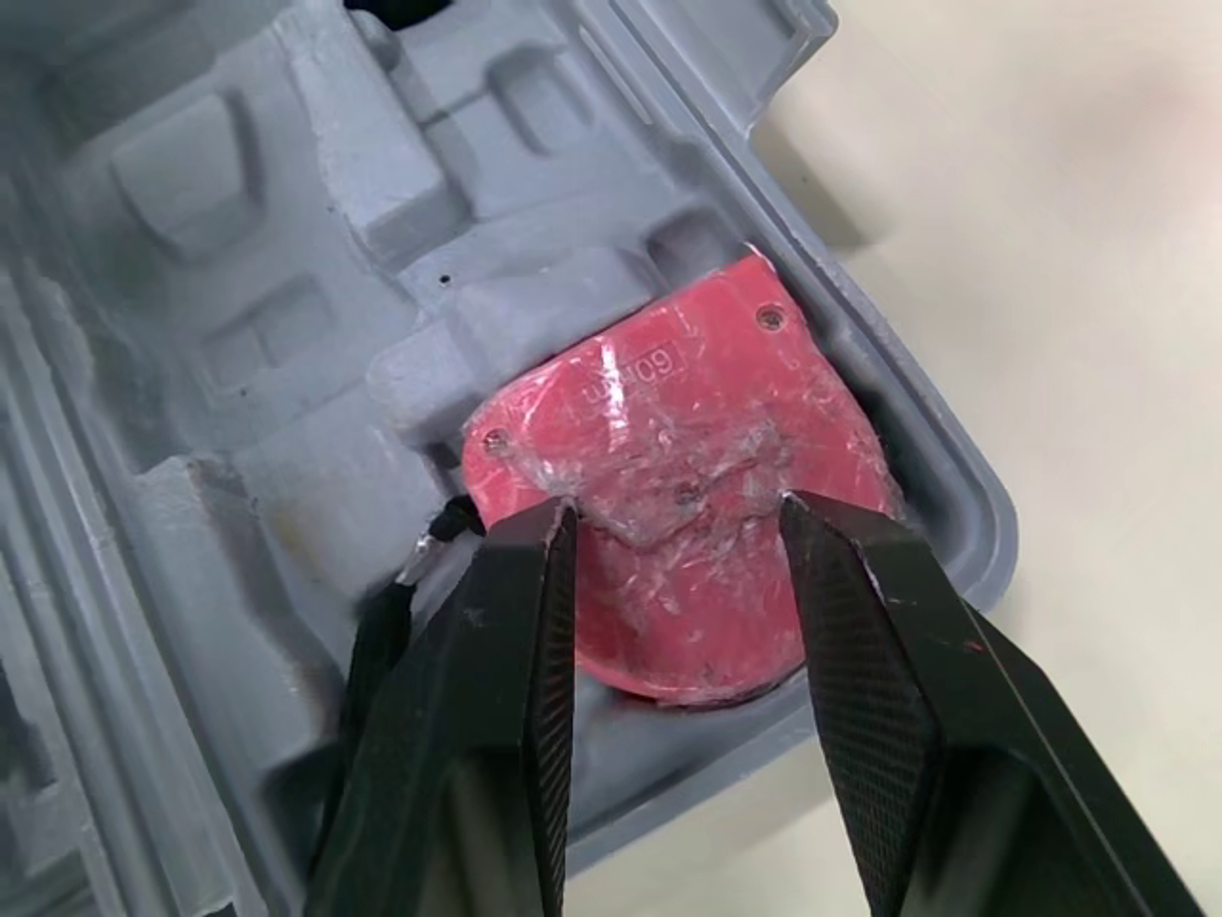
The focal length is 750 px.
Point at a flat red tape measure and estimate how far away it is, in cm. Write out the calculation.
Position in the image: (688, 428)
Opposite edges: (593, 336), (797, 666)
Span in pixels = sqrt((797 - 593)^2 + (666 - 336)^2) = 388 px
Actual span ≈ 5.4 cm
Distance = focal length * actual span / span in pixels = 750 * 5.4 / 388 = 10.4 cm
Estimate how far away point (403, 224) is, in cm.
12.7
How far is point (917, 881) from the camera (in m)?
0.063
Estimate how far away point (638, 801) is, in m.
0.098
